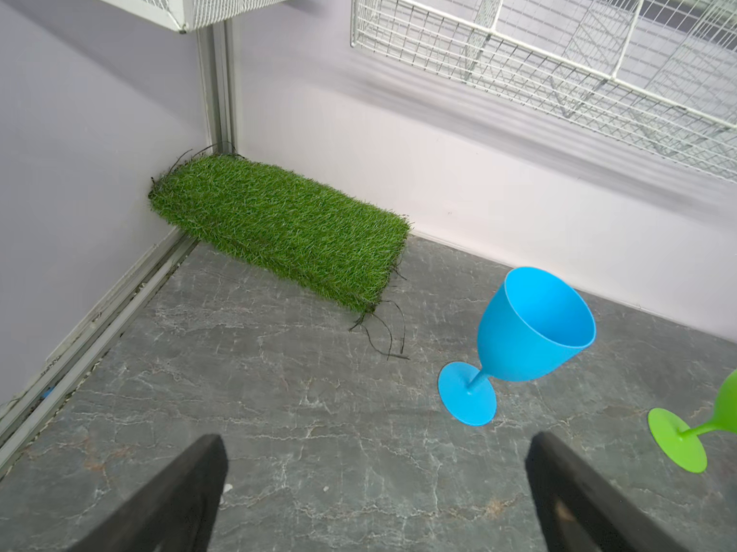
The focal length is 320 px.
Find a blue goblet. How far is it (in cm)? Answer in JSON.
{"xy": [527, 328], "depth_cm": 25.5}
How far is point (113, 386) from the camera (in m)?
0.311
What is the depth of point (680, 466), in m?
0.402
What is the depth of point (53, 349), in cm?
33.9
